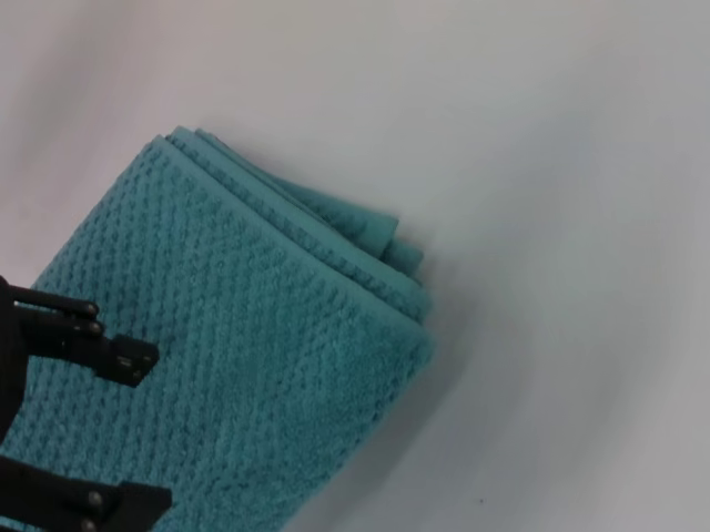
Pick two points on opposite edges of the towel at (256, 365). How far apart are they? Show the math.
Actual size: about 15.5 cm
Edges: (52, 260), (375, 426)
Size in pixels = sqrt((375 - 52)^2 + (426 - 260)^2) = 363 px
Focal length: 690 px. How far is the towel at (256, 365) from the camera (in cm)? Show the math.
Depth = focal length * actual size / size in pixels = 690 * 15.5 / 363 = 29.5 cm
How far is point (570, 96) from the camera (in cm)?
30.2
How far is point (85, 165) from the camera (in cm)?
33.7
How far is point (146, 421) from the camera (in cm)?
28.4
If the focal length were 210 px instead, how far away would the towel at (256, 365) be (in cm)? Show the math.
Depth = focal length * actual size / size in pixels = 210 * 15.5 / 363 = 9.0 cm
